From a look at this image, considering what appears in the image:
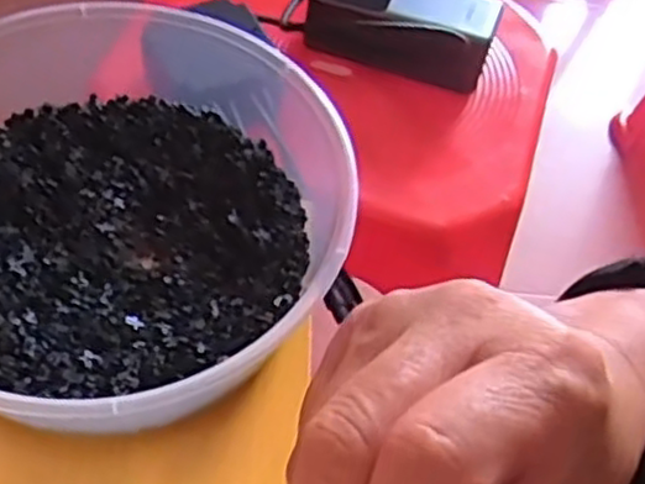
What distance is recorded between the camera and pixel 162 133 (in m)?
0.47

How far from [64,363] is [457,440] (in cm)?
27.2

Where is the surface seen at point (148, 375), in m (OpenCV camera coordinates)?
(-0.081, 0.063, 0.384)

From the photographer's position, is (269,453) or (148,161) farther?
(148,161)

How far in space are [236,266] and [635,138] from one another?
954 millimetres

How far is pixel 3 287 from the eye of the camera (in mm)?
408

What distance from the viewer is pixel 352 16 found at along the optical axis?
583 millimetres

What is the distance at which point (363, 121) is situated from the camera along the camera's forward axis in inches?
23.54

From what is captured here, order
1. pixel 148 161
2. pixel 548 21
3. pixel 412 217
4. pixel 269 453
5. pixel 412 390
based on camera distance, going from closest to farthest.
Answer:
pixel 412 390 < pixel 269 453 < pixel 148 161 < pixel 412 217 < pixel 548 21

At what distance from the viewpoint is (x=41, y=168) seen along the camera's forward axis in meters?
0.45

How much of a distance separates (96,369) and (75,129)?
15.6 centimetres

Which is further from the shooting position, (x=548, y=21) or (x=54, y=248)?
(x=548, y=21)

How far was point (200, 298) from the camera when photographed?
1.397 ft

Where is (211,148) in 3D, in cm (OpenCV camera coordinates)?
(-6.2, -5.2, 47.0)

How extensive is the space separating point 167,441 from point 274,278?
9.8cm

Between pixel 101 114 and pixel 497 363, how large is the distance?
14.14 inches

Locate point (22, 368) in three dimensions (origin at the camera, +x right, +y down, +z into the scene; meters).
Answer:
(-0.139, 0.059, 0.378)

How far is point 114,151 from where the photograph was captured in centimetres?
47.1

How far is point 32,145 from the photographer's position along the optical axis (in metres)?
0.46

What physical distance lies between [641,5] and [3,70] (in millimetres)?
1411

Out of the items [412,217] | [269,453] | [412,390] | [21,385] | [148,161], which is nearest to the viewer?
[412,390]

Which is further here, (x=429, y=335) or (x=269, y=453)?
(x=269, y=453)

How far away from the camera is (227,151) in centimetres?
46.8
